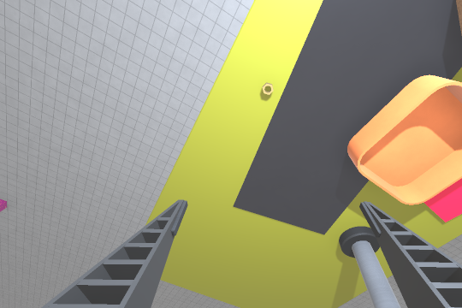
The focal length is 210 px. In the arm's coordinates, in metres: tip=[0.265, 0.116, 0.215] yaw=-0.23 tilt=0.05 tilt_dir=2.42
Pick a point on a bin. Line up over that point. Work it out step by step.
Bin: at (427, 140)
Spot straight below the gripper: (271, 96)
Offset right in the picture ≈ 0.278 m
Offset up in the picture ≈ -0.072 m
Picture right, in the arm's axes = (cos(yaw), sin(yaw)) = (cos(-0.23), sin(-0.23)) = (0.974, -0.228)
Picture up, in the arm's axes = (-sin(yaw), cos(yaw)) = (0.228, 0.974)
Move = offset right × picture right + offset up × picture up = 0.278 × (0.974, -0.228) + (-0.072) × (0.228, 0.974) = (0.254, -0.134) m
Goal = tip + move = (0.265, 0.116) + (0.254, -0.134) = (0.519, -0.018) m
Distance to move = √(0.254² + (-0.134)²) = 0.287 m
Lined up before the move (within 0.02 m)? 0.287 ≥ 0.02, so no
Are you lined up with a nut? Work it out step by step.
Nut: at (270, 85)
Spot straight below the gripper: (271, 96)
Offset right in the picture ≈ -0.002 m
Offset up in the picture ≈ 0.019 m
Picture right, in the arm's axes = (cos(yaw), sin(yaw)) = (cos(-0.23), sin(-0.23)) = (0.974, -0.228)
Picture up, in the arm's axes = (-sin(yaw), cos(yaw)) = (0.228, 0.974)
Move = offset right × picture right + offset up × picture up = -0.002 × (0.974, -0.228) + 0.019 × (0.228, 0.974) = (0.002, 0.019) m
Goal = tip + move = (0.265, 0.116) + (0.002, 0.019) = (0.267, 0.135) m
Distance to move = √(0.002² + 0.019²) = 0.019 m
Lined up (within 0.02 m)? 0.019 < 0.02, so yes
